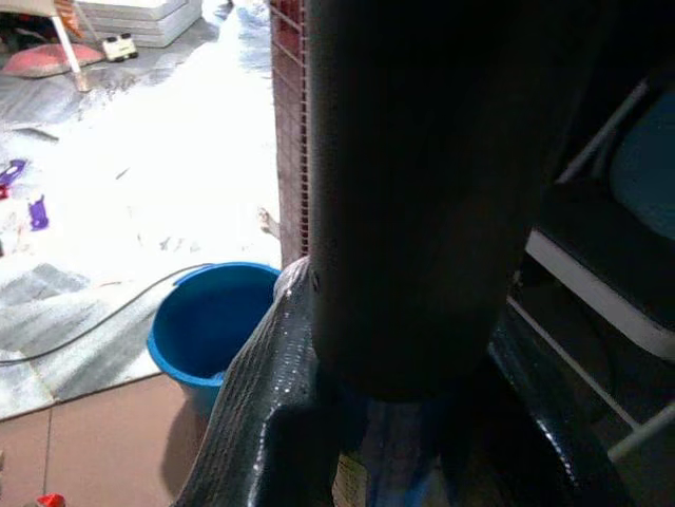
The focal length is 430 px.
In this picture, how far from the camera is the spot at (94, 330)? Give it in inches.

about 40.3in

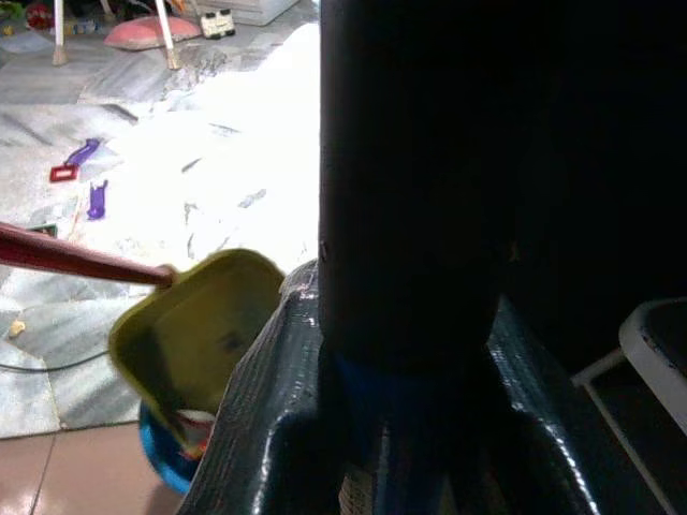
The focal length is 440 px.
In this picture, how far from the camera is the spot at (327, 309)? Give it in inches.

about 2.4in

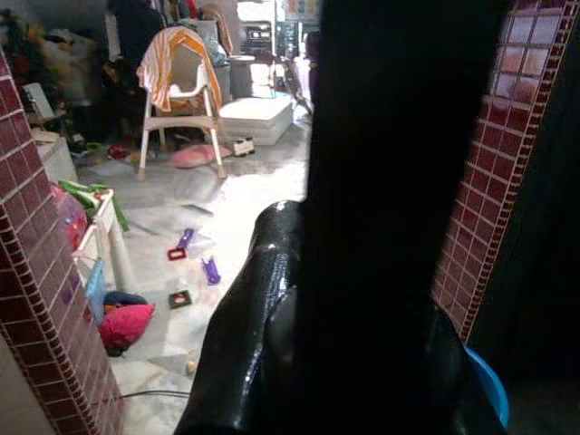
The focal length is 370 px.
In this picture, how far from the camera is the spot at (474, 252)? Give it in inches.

about 33.0in

